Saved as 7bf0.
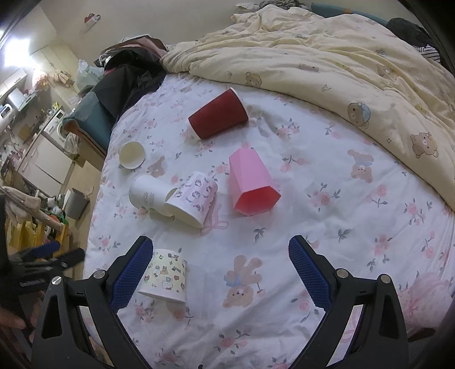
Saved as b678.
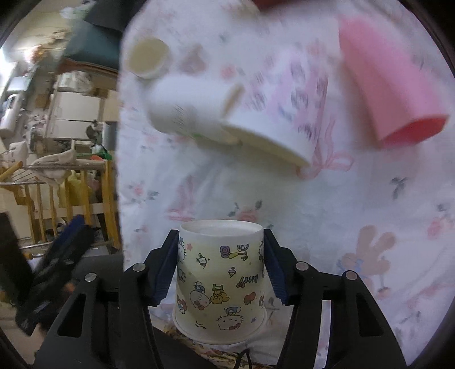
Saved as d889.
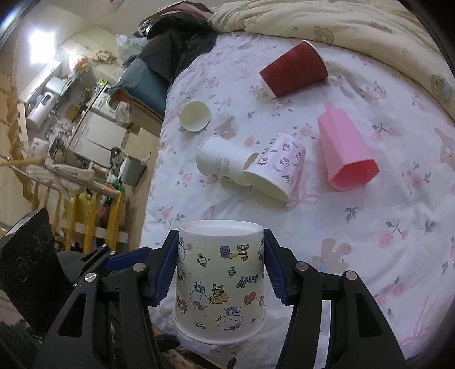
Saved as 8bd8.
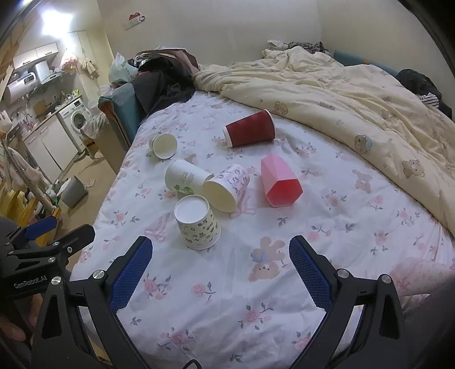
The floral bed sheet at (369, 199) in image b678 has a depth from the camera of 0.100 metres.
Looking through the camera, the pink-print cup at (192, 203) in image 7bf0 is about 0.252 metres away.
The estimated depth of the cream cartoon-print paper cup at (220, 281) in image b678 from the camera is 0.082 metres.
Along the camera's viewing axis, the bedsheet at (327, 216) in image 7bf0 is 0.221 metres out.
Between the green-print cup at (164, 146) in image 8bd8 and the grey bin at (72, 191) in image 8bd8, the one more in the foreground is the green-print cup.
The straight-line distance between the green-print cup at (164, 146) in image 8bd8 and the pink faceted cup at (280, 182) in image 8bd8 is 0.337 metres.
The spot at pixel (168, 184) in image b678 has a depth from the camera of 0.227 metres.
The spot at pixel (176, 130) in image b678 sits 0.154 metres from the camera.
